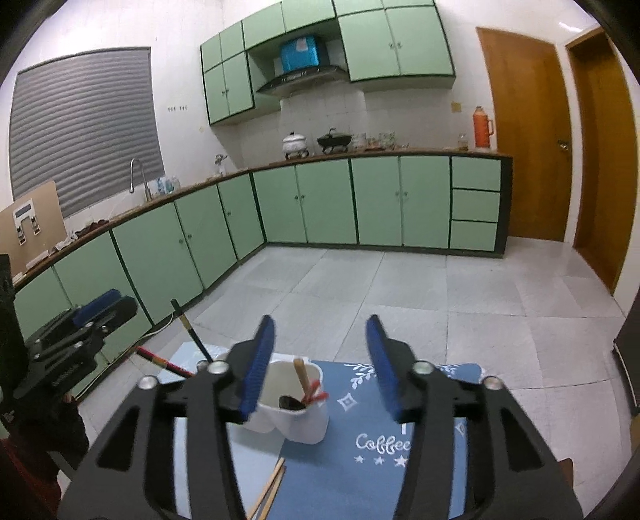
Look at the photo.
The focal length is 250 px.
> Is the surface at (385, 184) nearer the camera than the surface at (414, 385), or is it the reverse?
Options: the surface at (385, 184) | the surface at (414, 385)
the surface at (414, 385)
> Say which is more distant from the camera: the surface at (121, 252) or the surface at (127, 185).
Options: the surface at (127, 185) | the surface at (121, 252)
the surface at (127, 185)
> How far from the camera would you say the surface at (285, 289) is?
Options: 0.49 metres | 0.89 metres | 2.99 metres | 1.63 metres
1.63 metres
